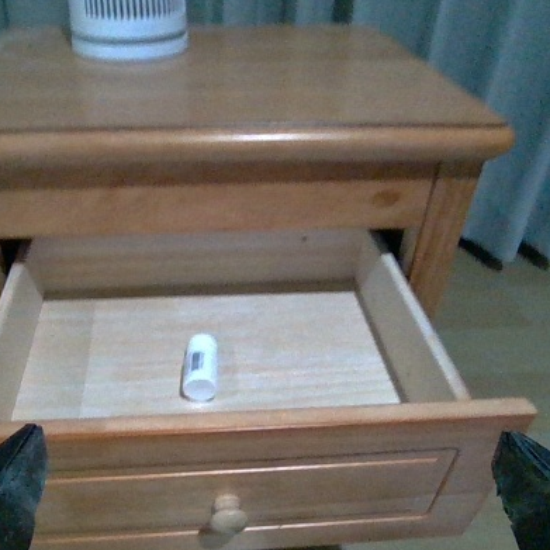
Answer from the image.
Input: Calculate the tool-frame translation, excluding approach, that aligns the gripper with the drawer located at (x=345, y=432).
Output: Right by 6.4 centimetres, then down by 14.1 centimetres.
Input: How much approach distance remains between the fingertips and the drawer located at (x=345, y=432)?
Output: Around 17.2 centimetres.
